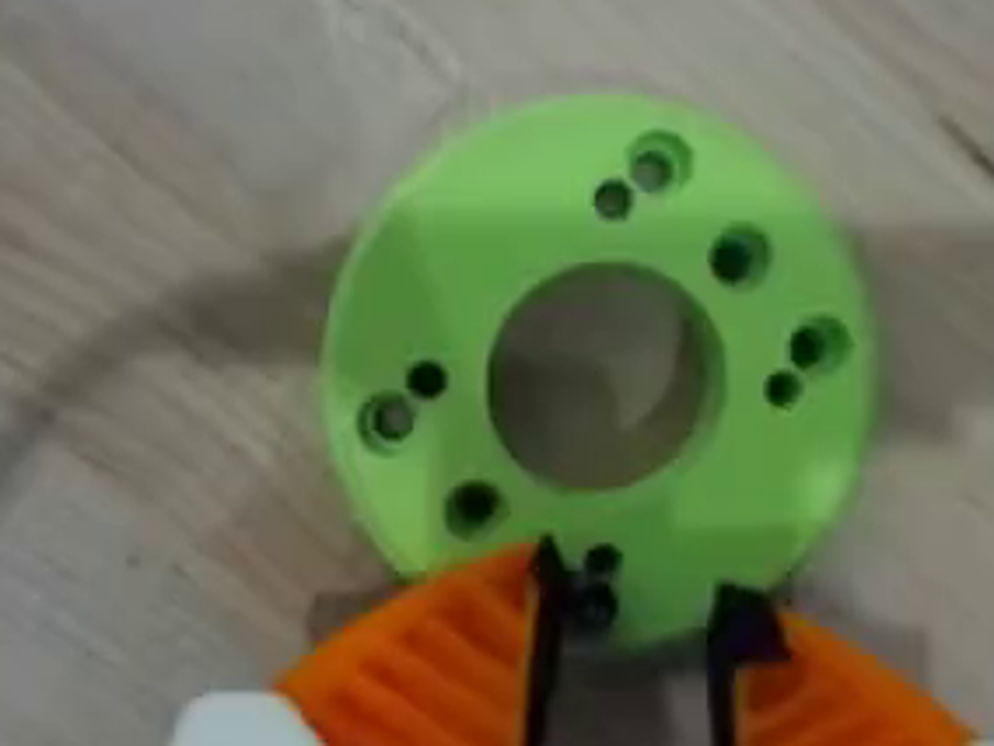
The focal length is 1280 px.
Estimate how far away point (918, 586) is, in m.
0.230
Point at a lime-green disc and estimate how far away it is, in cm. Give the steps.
Position in the image: (582, 183)
Endpoints: (339, 275), (862, 443)
Span in pixels = sqrt((862 - 339)^2 + (443 - 275)^2) = 549 px
Actual span: about 8.9 cm
Distance = focal length * actual span / span in pixels = 1280 * 8.9 / 549 = 20.8 cm
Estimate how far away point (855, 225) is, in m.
0.219
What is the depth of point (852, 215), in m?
0.219
